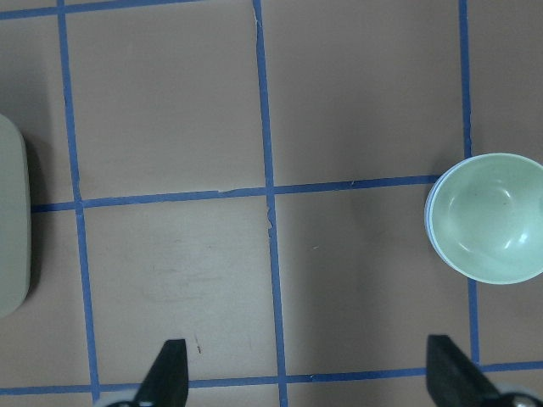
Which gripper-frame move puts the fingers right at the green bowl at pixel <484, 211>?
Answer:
right: 0.235 meters; up: 0.015 meters; forward: 0.313 meters
